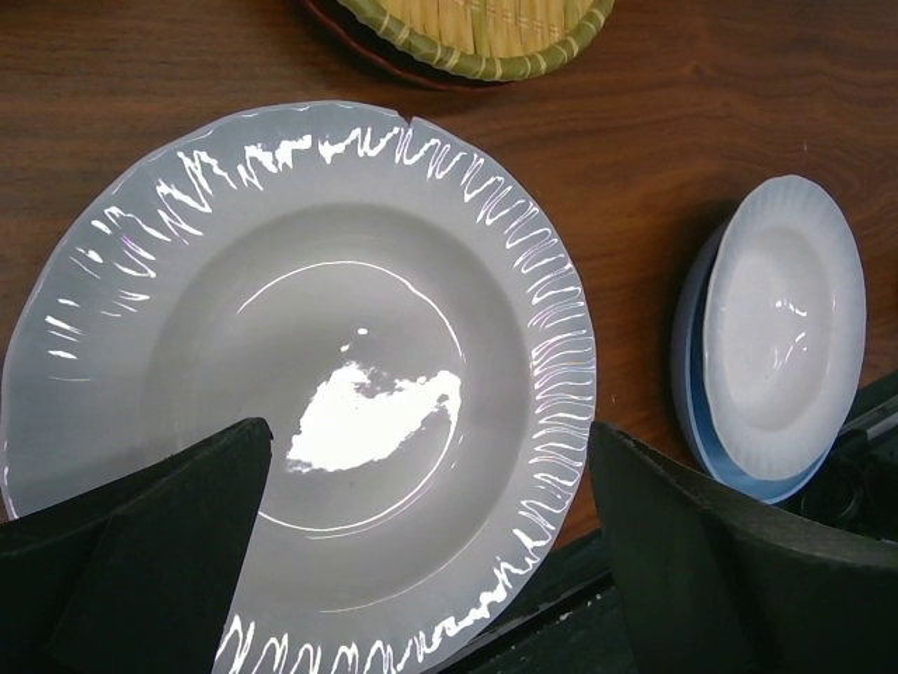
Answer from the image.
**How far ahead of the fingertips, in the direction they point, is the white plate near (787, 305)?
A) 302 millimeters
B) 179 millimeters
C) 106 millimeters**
B)

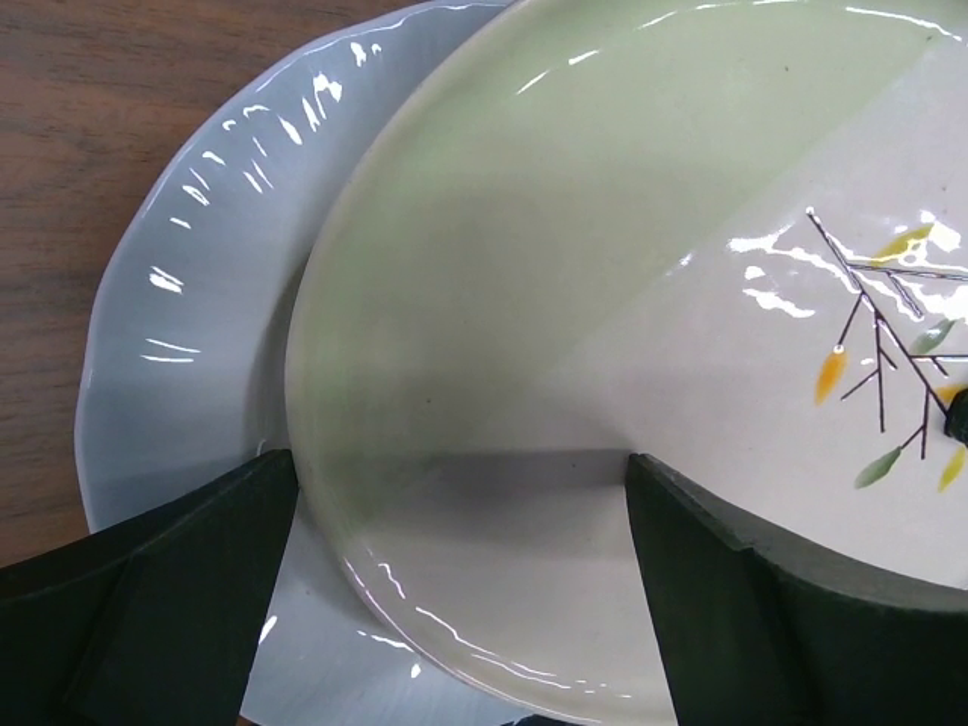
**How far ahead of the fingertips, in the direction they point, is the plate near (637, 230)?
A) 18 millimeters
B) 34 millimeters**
B)

